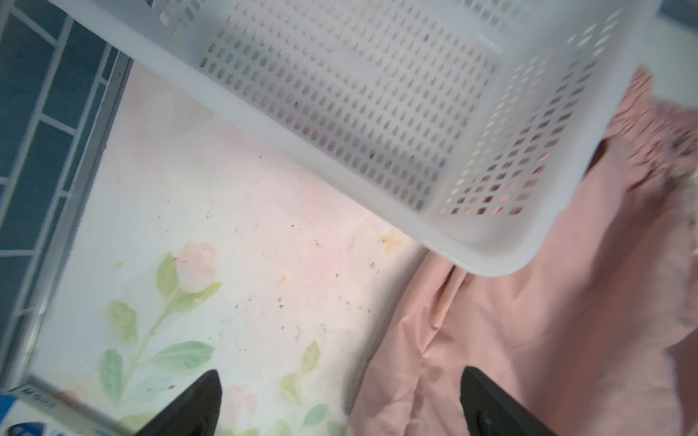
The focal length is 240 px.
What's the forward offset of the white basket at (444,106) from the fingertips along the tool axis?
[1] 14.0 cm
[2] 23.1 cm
2
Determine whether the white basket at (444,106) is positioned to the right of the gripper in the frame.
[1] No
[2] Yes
2
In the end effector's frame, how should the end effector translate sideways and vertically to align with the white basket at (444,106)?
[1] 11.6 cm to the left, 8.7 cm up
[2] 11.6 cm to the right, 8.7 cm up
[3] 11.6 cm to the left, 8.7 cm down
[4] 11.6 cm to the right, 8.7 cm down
2
